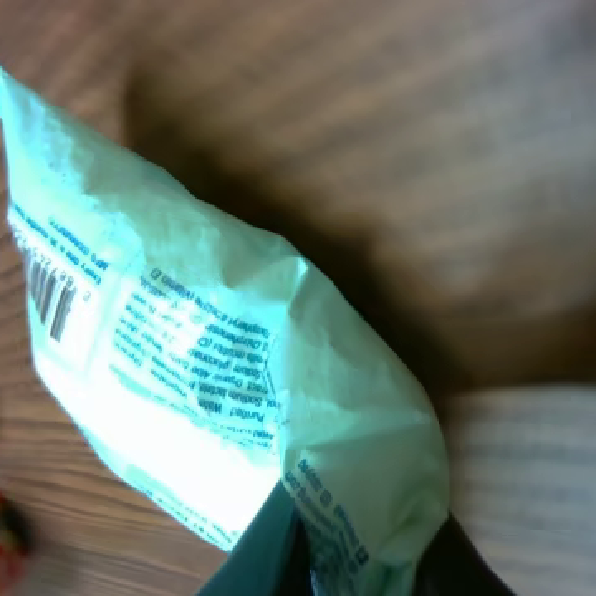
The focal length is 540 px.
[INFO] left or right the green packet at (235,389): left
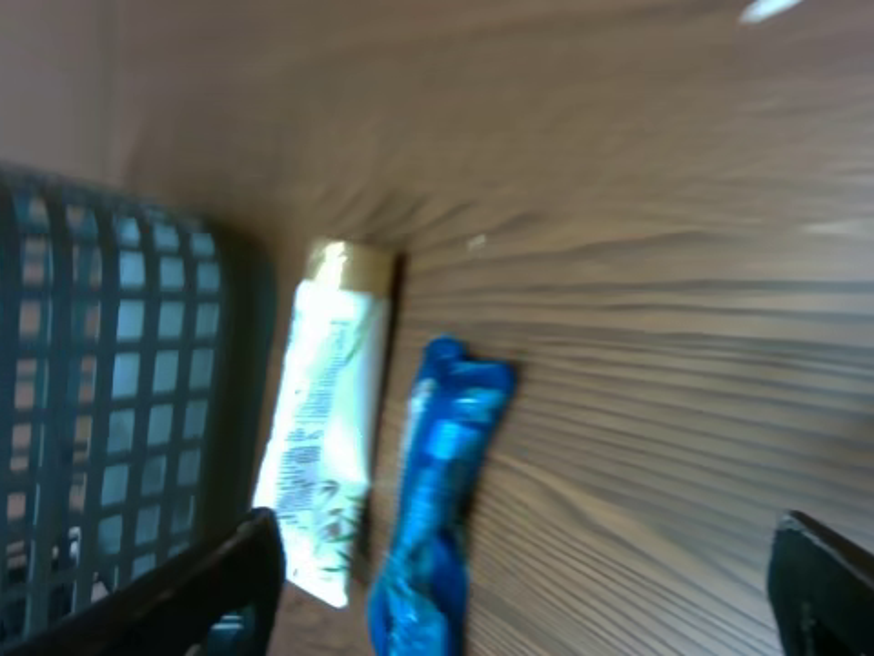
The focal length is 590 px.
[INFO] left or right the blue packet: left
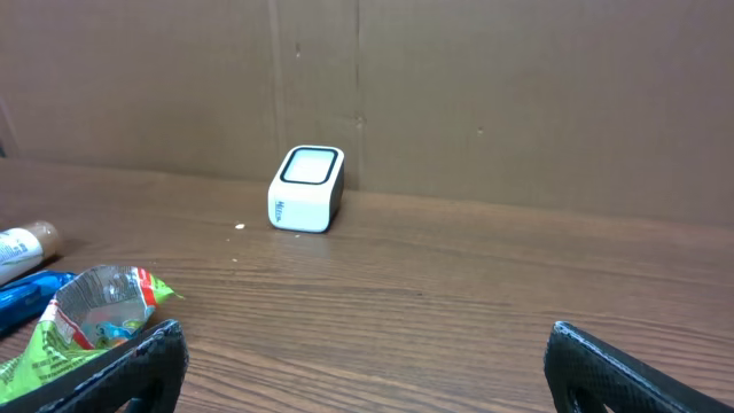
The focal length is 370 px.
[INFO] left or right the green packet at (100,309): left
